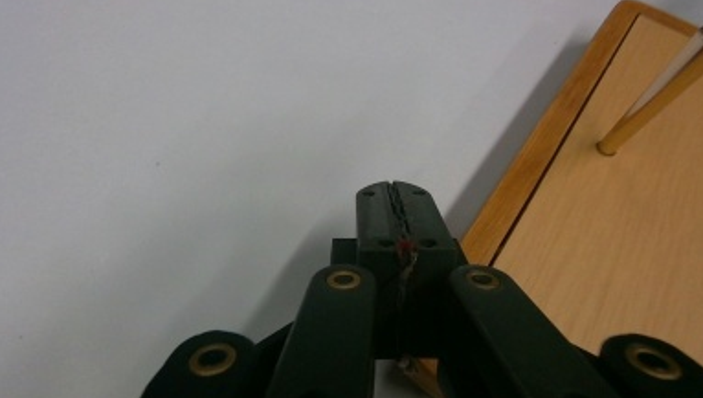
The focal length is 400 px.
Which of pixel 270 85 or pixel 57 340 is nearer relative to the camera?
pixel 57 340

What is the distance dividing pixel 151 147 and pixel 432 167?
0.318ft

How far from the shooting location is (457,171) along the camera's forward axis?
13.9cm

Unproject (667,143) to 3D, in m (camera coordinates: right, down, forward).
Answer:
(0.099, -0.017, 0.124)

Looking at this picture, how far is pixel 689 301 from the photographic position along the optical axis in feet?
0.325

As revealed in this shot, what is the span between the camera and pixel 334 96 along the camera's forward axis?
153 mm

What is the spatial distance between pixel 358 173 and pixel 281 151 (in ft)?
0.092

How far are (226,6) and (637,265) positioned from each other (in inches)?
7.10

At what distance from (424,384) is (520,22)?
163 millimetres

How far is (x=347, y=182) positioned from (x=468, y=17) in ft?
0.348

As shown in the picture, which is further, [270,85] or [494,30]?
[494,30]

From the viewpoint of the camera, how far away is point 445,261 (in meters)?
0.067

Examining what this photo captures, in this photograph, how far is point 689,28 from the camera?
0.498ft

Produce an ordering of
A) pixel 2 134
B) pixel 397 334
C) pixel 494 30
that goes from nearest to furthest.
pixel 397 334
pixel 2 134
pixel 494 30

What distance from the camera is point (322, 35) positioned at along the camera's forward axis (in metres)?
0.169

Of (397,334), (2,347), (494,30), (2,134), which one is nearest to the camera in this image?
(397,334)

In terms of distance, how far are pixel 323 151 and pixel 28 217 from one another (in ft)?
0.308

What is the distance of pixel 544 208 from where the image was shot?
0.360 feet

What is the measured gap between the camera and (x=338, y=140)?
143 mm

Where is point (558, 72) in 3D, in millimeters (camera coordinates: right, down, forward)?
(87, -53, 167)

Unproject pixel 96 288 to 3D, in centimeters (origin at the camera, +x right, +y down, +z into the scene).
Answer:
(-7.2, 2.5, 11.2)

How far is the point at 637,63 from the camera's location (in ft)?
0.464

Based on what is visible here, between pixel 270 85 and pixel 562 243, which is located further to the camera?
pixel 270 85
